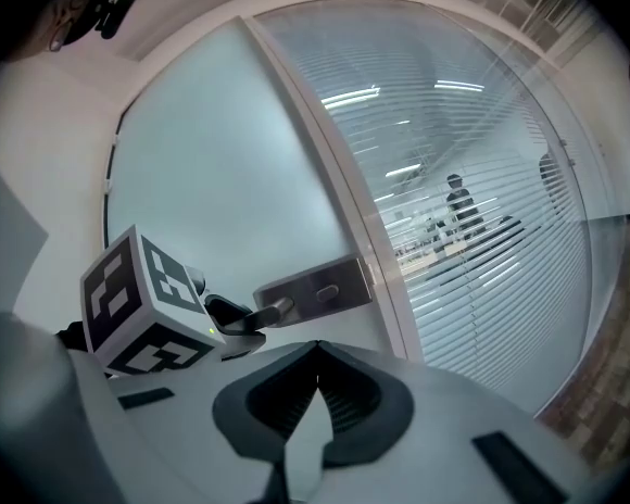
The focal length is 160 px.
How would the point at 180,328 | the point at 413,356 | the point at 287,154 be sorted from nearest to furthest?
the point at 180,328 < the point at 413,356 < the point at 287,154

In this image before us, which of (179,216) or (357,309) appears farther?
(179,216)

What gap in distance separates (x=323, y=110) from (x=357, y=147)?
115 mm

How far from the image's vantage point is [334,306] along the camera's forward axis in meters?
0.206

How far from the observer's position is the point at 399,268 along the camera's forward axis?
25.8cm

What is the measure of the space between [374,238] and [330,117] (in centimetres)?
26.2

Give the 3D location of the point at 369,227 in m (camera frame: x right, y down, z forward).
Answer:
(0.093, -0.042, 0.269)

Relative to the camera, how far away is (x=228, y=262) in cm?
33.7

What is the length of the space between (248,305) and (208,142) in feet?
1.451

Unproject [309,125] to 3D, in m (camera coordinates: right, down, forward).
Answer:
(-0.014, -0.261, 0.292)

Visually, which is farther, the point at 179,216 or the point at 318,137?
the point at 179,216

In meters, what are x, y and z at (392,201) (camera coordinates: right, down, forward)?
(0.143, -0.095, 0.280)

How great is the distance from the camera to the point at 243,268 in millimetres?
332

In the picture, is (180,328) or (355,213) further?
(355,213)

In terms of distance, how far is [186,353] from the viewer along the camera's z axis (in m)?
0.082

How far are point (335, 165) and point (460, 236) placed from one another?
28.3 centimetres

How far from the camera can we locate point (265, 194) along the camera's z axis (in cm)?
33.2

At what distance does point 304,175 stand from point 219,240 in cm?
23.4

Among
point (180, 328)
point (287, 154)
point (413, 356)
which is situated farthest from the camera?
point (287, 154)

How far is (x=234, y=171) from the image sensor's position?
1.129 feet

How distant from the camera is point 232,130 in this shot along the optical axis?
350 millimetres

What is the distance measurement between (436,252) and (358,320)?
20.0 cm

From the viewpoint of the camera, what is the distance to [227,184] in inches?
13.59
